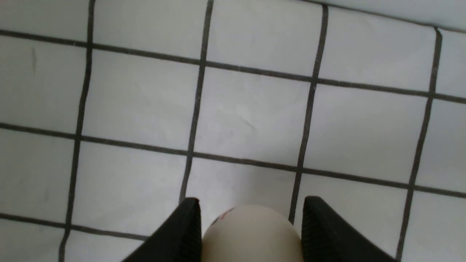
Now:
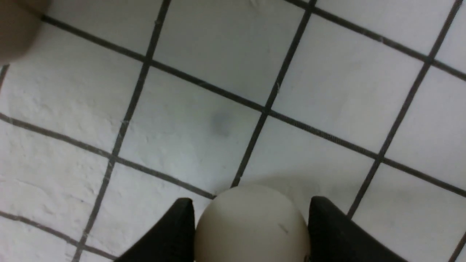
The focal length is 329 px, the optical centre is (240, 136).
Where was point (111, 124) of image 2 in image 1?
out of view
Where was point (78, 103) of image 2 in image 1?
out of view
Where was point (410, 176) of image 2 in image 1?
out of view
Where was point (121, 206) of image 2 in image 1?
out of view
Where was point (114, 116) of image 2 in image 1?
out of view
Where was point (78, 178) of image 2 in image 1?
out of view
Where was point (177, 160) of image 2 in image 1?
out of view
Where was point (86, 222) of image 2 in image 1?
out of view
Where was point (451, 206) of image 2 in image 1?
out of view
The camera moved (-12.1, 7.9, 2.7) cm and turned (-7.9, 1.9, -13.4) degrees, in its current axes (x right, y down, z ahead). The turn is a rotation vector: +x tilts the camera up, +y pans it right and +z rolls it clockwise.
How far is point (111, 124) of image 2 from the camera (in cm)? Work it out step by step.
Match in image 1: out of view, so can't triangulate
Depth by eye ≈ 12.7 cm
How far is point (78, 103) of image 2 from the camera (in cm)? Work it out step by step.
Match in image 1: out of view, so can't triangulate
Depth by eye ≈ 12.5 cm
